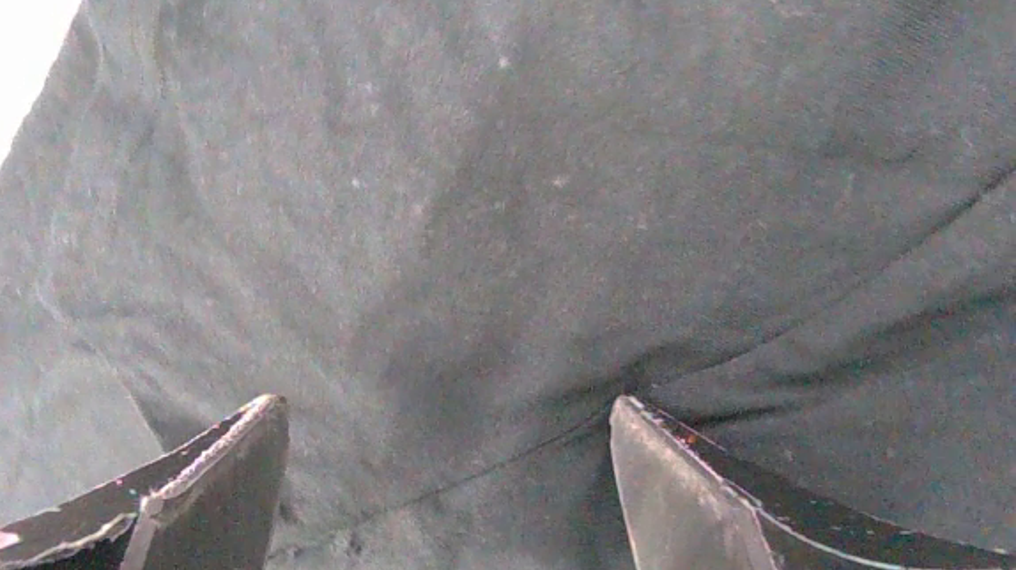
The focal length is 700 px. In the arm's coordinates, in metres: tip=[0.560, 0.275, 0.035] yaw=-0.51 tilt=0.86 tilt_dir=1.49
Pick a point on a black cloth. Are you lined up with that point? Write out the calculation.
Black cloth: pixel (452, 169)
Going straight down, the gripper lands at: (476, 399)
Offset right in the image ~ -0.005 m
Offset up in the image ~ 0.054 m
Image right, in the arm's axes = (cos(yaw), sin(yaw)) = (cos(-0.51), sin(-0.51)) = (0.873, -0.488)
Image up, in the arm's axes = (-sin(yaw), cos(yaw)) = (0.488, 0.873)
Move = offset right * image right + offset up * image up = -0.005 * (0.873, -0.488) + 0.054 * (0.488, 0.873) = (0.022, 0.050) m
New position = tip + move = (0.560, 0.275) + (0.022, 0.050) = (0.582, 0.325) m
Distance to move = sqrt(0.022**2 + 0.050**2) = 0.055 m
Lined up (within 0.02 m)? 0.055 >= 0.02, so no
